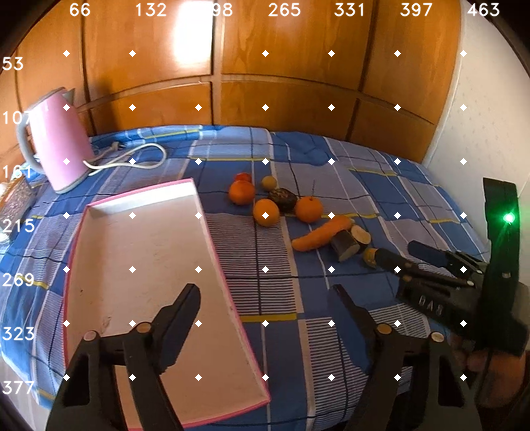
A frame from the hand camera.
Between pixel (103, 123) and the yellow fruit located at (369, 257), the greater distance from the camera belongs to pixel (103, 123).
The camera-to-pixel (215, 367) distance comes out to 15.0 cm.
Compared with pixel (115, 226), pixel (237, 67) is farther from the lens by 12.1 cm.
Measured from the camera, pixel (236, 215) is 29.0 cm away.
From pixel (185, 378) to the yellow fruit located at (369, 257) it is 25.1 cm.
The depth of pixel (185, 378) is 13.8 cm.
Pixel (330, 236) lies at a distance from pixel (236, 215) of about 13.5 cm.
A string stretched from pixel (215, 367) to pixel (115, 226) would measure 23.8 cm.
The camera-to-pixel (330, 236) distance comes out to 25.4 cm.
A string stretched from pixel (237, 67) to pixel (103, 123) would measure 40.7 cm.
